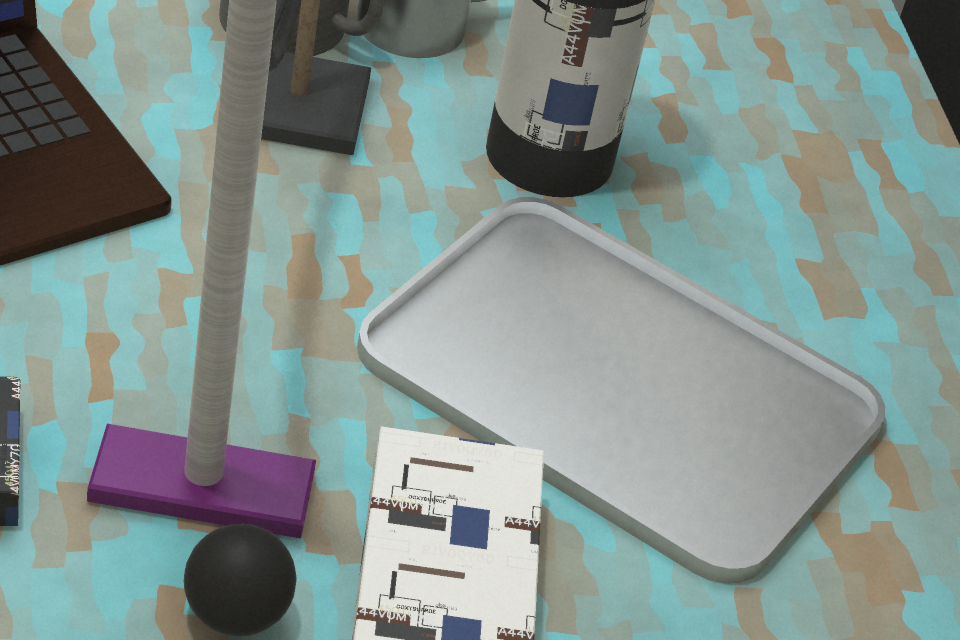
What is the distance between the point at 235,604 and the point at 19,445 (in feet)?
0.548

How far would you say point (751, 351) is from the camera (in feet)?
4.809

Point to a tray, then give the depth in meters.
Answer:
(625, 385), 1.426 meters

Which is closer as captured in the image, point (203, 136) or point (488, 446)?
point (488, 446)

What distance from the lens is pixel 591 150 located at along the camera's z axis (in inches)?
60.23

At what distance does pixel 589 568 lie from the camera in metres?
1.318

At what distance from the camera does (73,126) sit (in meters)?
1.509

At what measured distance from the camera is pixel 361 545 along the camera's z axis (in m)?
1.305

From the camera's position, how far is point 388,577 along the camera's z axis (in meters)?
1.240

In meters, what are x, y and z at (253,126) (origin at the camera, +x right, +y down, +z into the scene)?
(-0.109, -0.094, 1.126)

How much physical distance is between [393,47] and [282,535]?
45.8cm

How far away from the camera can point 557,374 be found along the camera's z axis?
142.4cm

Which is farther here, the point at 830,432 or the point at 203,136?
the point at 203,136

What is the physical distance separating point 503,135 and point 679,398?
0.760 feet

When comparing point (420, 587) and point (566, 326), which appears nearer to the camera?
point (420, 587)

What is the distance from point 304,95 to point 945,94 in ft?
1.798

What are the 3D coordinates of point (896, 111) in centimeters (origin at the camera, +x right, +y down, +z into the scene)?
(30.0, -15.0, 167.9)

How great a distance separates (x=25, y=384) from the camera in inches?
53.35
